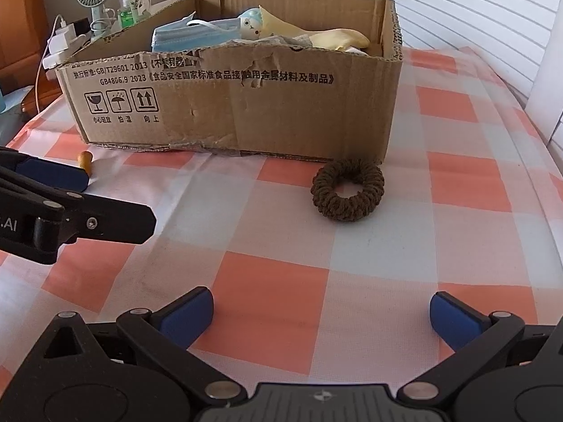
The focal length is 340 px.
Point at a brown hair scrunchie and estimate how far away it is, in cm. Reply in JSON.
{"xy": [337, 208], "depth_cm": 17.9}
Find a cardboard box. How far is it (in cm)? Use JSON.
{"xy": [282, 101], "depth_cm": 18.5}
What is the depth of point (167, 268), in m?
0.159
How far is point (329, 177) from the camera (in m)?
0.192
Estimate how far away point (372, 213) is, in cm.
19.1
